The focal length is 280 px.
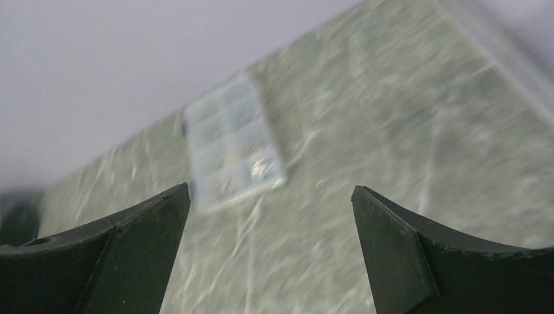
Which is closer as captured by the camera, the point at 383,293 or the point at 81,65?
the point at 383,293

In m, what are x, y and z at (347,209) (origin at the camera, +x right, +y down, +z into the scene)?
(0.083, 0.068, 0.363)

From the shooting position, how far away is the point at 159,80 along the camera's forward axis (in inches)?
19.99

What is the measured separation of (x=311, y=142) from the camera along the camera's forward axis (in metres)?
0.42

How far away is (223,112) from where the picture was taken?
0.48m

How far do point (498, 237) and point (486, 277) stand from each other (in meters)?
0.31

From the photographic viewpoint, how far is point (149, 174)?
533 mm

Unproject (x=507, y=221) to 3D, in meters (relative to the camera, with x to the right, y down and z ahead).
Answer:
(0.235, 0.068, 0.292)

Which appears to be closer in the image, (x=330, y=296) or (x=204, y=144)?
(x=330, y=296)

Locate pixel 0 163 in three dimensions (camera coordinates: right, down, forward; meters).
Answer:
(-0.570, 0.015, 0.570)

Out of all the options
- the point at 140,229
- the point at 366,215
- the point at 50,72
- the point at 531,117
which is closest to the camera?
the point at 140,229

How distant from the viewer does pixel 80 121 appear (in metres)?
0.54

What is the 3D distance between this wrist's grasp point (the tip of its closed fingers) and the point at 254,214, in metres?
0.27

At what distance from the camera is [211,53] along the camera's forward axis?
1.616 feet

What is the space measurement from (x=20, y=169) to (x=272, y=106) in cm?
56.8

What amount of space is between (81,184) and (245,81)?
0.44 metres

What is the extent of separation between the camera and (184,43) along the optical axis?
0.46m

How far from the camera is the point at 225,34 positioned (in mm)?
469

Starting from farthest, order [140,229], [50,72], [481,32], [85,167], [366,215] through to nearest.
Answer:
1. [85,167]
2. [50,72]
3. [481,32]
4. [366,215]
5. [140,229]

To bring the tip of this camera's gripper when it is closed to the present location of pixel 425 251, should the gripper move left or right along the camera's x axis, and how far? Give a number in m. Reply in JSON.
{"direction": "right", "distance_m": 0.044}

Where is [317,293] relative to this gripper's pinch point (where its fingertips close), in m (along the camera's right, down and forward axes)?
(0.048, 0.147, 0.191)

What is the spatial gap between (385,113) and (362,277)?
0.700ft

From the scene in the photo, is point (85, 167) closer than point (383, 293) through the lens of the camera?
No

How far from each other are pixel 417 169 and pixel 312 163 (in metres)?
0.14

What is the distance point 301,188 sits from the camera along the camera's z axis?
39.9 centimetres

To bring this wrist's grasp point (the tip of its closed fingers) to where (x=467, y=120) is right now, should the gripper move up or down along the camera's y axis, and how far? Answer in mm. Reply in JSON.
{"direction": "up", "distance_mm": 61}

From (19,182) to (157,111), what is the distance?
379 millimetres
